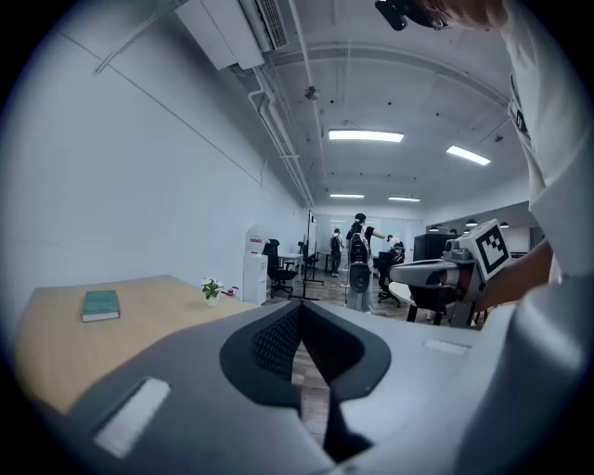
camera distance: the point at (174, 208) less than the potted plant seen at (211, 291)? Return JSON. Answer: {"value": false}
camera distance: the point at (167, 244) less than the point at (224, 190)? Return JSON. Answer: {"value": true}
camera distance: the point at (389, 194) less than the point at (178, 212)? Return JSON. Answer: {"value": false}
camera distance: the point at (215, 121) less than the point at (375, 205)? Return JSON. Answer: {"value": true}
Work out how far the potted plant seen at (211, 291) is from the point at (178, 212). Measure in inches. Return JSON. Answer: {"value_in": 35.1}
